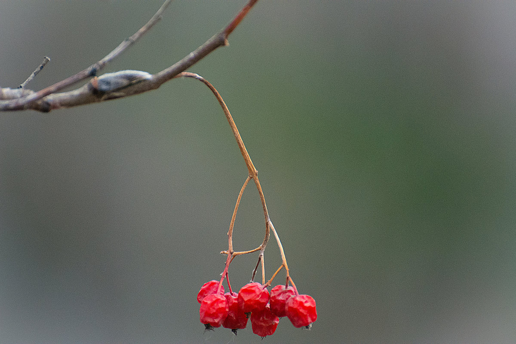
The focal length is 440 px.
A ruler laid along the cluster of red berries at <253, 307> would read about 1.2 inches.
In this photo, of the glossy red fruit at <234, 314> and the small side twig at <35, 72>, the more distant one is the glossy red fruit.
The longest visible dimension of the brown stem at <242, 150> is 1.9 inches.
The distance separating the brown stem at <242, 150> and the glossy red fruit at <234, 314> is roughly 1.9 inches.
